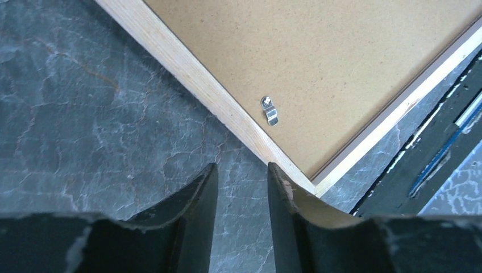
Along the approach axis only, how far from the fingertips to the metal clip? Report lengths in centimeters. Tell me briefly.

About 4.1cm, forward only.

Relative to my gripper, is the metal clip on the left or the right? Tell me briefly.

Confirmed: right.

